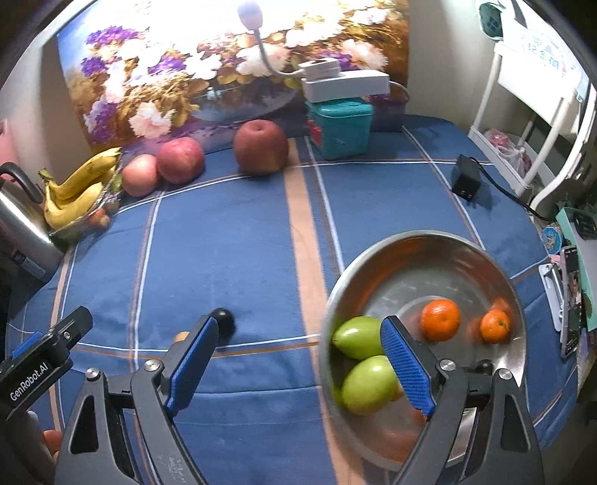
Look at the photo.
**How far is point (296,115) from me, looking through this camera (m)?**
around 0.318 meters

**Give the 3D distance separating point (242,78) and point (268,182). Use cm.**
around 17.4 centimeters

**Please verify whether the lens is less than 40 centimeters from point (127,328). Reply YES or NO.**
YES

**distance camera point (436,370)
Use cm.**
around 6.6 centimeters

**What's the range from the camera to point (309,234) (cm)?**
around 25.0 centimeters

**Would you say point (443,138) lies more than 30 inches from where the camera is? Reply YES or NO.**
NO

